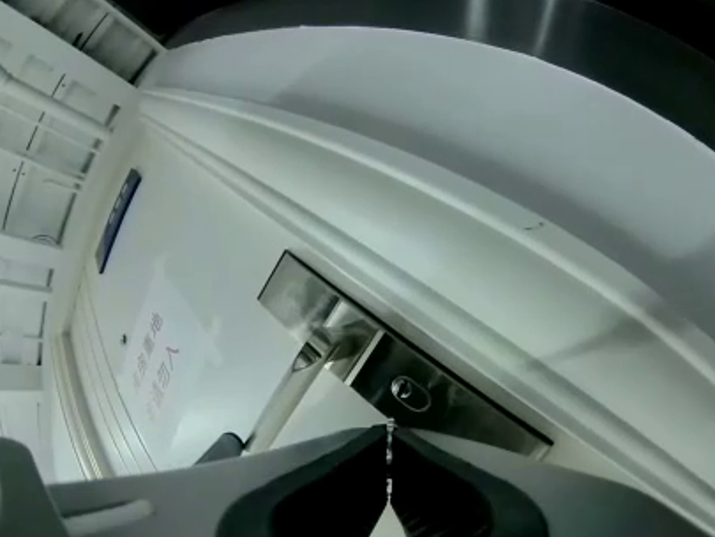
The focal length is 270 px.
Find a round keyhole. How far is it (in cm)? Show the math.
Position in the image: (405, 387)
Edges: (392, 381), (428, 408)
Size in the image = √((428 - 392)² + (408 - 381)²) = 45 px
Real size ≈ 3.8 cm
Distance from the camera = focal length · real size / size in the image = 270 · 3.8 / 45 = 22.8 cm
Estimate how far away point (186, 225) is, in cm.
39.6
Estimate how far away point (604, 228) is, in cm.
16.4
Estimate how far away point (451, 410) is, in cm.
21.1
